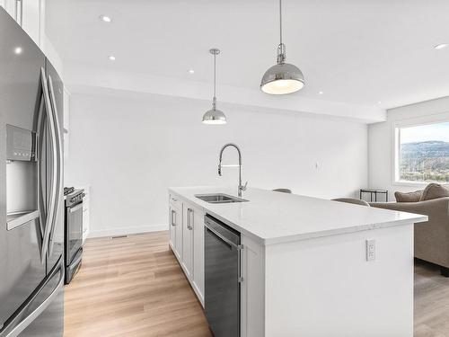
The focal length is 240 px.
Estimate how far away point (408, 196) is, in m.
3.278
